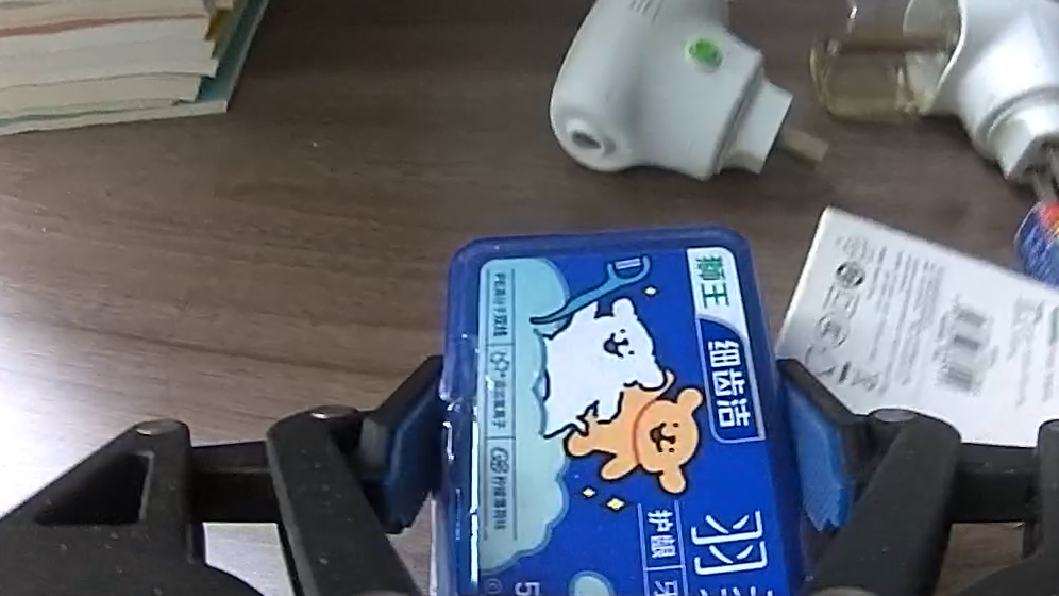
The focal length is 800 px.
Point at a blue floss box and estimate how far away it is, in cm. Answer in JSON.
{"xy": [620, 460], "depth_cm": 11.7}
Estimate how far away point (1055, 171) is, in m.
0.225
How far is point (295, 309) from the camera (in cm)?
20.4
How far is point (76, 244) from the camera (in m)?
0.214
